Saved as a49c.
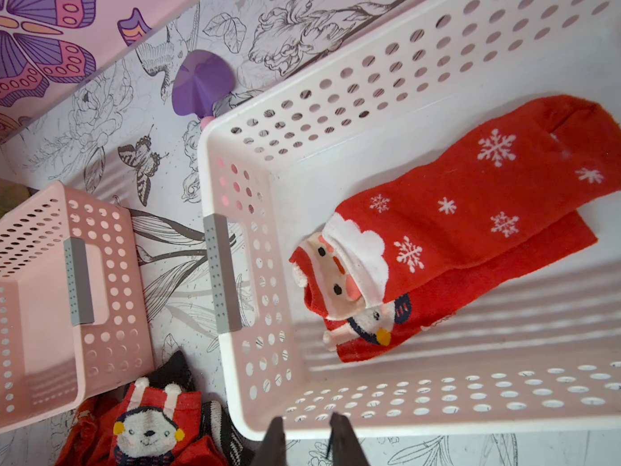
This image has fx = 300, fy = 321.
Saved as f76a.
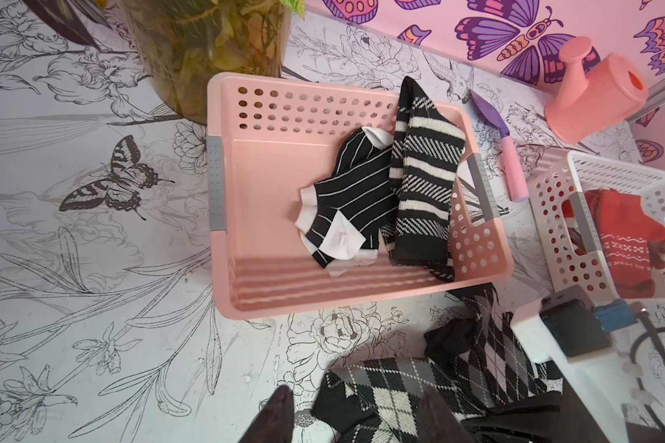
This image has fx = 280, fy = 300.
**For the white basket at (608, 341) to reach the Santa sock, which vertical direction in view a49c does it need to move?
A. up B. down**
A

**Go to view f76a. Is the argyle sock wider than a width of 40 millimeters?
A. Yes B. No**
A

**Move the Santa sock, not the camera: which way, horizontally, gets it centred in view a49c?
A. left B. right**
A

